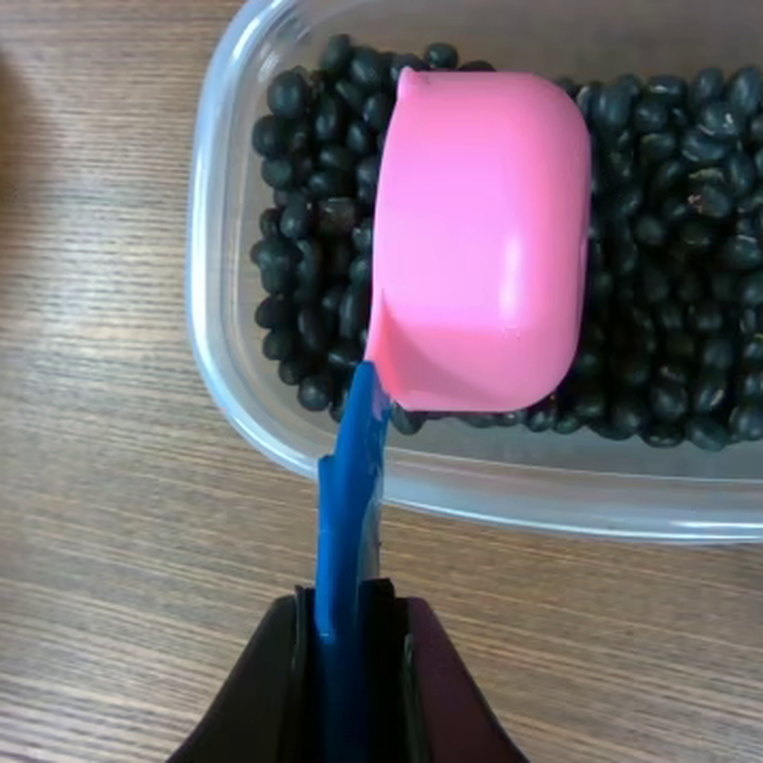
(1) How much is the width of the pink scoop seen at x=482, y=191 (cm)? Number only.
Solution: 3.9
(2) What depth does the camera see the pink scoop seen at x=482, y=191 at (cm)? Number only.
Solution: 12.3
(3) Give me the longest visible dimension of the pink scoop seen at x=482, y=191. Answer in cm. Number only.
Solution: 6.4
